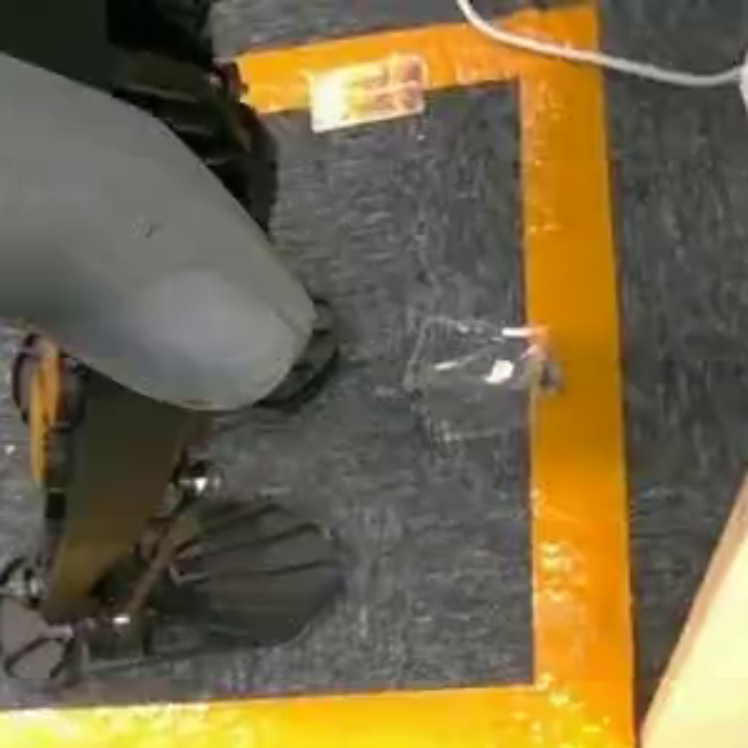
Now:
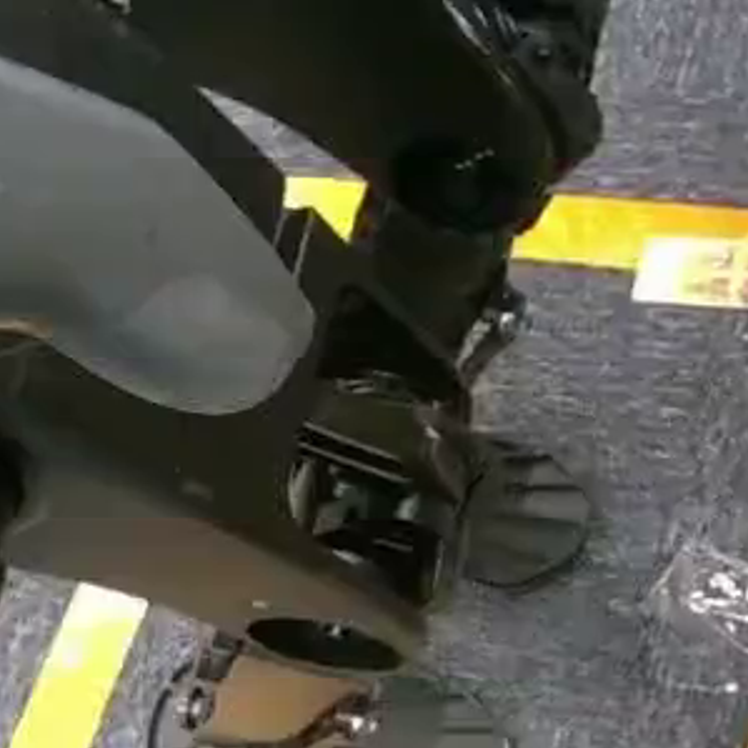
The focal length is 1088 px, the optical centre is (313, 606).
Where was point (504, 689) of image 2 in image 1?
[309, 490]
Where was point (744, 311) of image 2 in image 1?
[411, 116]
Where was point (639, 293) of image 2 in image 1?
[318, 125]
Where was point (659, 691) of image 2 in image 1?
[441, 450]
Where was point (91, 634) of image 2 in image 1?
out of view
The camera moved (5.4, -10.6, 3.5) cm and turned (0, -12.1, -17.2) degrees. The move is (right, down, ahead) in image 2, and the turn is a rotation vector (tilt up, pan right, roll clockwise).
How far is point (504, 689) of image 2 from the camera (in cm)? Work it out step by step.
In image 1: (309, 490)
Lens distortion: small
Without the rotation = (309, 490) rotated by (0, 12.1, 17.2) degrees = (574, 526)
Parallax in y = 526 - 689 = -163 px
Pixels from centre = 526 - 606 = -80 px
Depth = (focal length · move down - pixels from centre · move ahead) / parallax = (1088 · (-10.6) - (-80) · 3.5) / (-163) = (-11532.8 - (-280)) / (-163) = -11252.8 / (-163) = 69.0 cm
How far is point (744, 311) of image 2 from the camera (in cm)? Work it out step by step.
In image 1: (411, 116)
Lens distortion: small
Without the rotation = (411, 116) rotated by (0, 12.1, 17.2) degrees = (800, 177)
Parallax in y = 177 - 311 = -134 px
Pixels from centre = 177 - 606 = -429 px
Depth = (focal length · move down - pixels from centre · move ahead) / parallax = (1088 · (-10.6) - (-429) · 3.5) / (-134) = (-11532.8 - (-1501.5)) / (-134) = -10031.3 / (-134) = 74.9 cm
